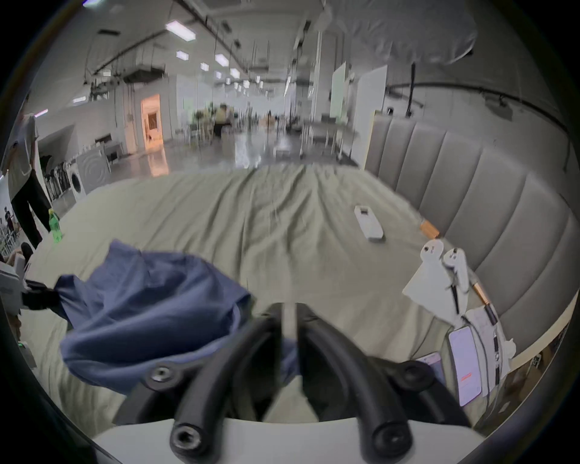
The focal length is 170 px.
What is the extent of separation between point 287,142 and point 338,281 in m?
4.885

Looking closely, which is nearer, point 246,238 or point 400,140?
point 246,238

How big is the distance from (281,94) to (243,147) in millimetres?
3618

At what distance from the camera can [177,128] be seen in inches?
191.09

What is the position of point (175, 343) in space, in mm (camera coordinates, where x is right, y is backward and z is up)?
(-142, -152, -138)

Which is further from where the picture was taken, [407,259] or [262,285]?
[407,259]

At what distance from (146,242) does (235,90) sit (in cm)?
729.7

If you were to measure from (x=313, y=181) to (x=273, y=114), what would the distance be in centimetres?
663.1

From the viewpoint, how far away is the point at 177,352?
0.150 meters

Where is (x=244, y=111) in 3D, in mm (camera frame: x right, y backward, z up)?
(-1761, -5413, 4655)

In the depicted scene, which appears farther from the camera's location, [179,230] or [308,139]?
[308,139]

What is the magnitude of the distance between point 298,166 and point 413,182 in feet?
1.817

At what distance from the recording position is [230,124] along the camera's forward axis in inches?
165.56

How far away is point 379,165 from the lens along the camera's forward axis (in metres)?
0.735

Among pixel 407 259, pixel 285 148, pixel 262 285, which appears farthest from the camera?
pixel 285 148

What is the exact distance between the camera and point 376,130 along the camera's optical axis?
72.0 cm

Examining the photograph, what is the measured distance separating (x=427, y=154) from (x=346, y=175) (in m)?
0.399

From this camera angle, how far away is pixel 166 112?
4.369 m

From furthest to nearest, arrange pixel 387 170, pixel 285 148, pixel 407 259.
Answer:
pixel 285 148
pixel 387 170
pixel 407 259

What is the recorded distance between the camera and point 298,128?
596.1 cm

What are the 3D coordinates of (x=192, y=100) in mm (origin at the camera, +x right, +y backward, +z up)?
(-3849, -4721, 5214)

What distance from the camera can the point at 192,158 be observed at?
3154mm

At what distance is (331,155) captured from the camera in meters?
3.412
